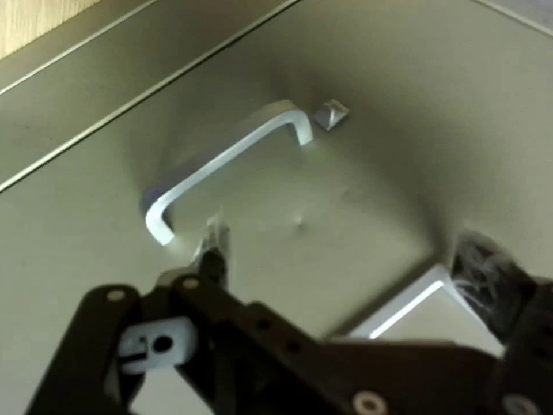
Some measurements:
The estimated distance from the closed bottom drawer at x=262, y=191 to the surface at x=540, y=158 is 11.8 centimetres.
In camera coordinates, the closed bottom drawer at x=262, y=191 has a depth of 19.8 centimetres.
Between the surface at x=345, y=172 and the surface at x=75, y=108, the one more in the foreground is the surface at x=345, y=172.
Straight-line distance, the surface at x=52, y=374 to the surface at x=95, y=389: 1.0 centimetres.
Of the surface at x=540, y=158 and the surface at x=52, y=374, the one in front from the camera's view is the surface at x=52, y=374.
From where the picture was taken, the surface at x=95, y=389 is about 7.7 centimetres away.
